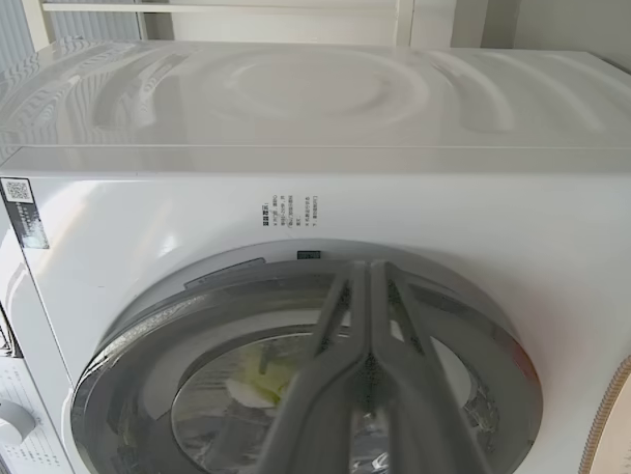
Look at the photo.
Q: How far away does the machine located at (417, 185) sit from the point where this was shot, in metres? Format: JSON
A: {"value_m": 0.365}
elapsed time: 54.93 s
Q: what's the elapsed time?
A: 54.93 s
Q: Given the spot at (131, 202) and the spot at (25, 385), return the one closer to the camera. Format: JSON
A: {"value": "spot at (131, 202)"}
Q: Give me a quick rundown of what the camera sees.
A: A white front-loading washer fills most of the view, with its round dark-rimmed door facing the camera. A grey gripper is in front of the door, and something yellow-green shows through the glass. There's a pale frame behind the machine and a tan curved object at the lower right edge.
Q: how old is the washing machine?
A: Can't tell from the photo.
